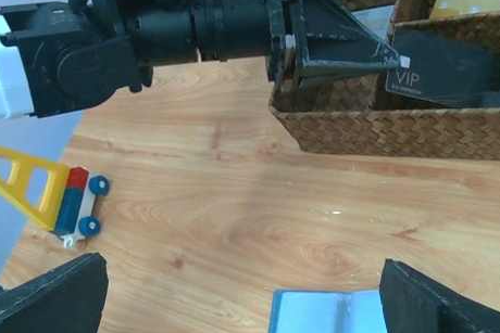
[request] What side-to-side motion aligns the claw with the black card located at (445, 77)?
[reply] Right by 15.4 cm.
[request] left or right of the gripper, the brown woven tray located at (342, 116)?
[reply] Right.
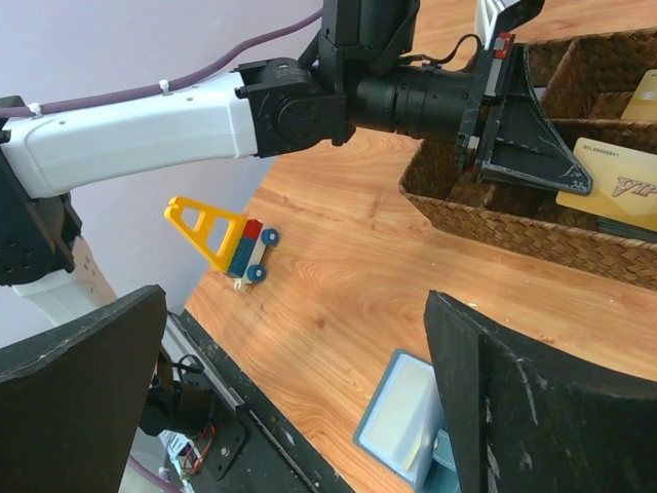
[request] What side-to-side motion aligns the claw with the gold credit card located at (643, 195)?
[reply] Right by 24.9 cm.
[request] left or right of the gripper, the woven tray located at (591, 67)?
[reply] Right.
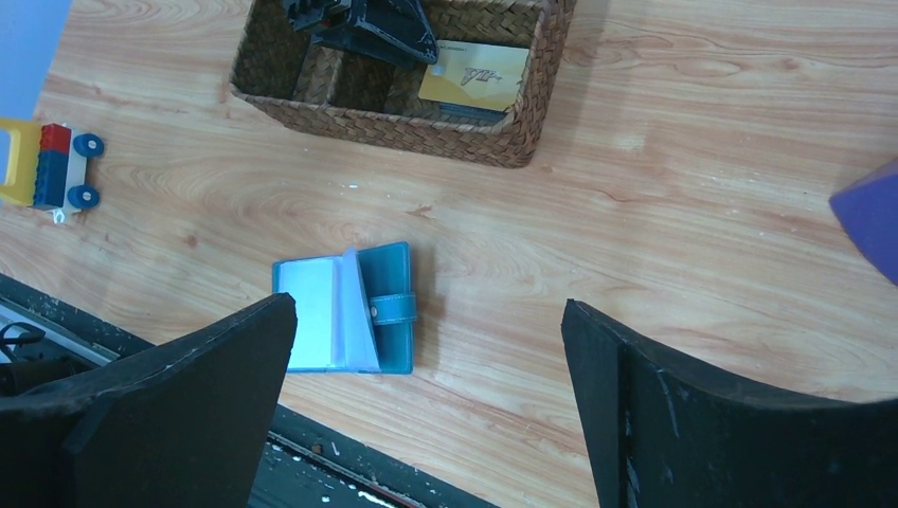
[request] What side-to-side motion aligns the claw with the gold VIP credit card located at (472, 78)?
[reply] Right by 2.8 cm.
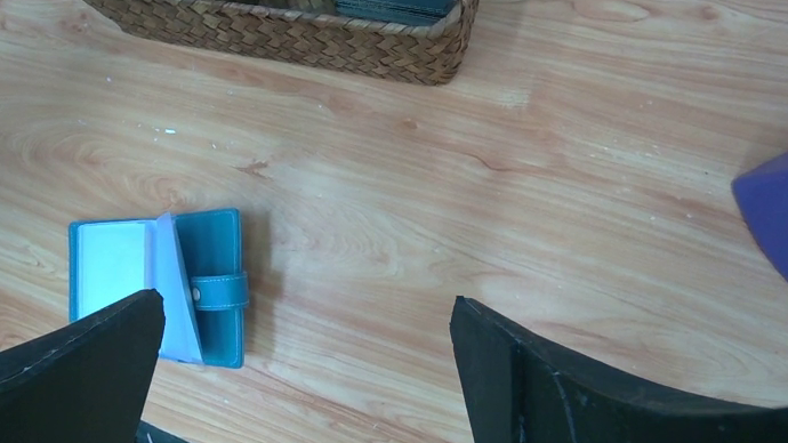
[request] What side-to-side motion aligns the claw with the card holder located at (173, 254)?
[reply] Left by 8.8 cm.
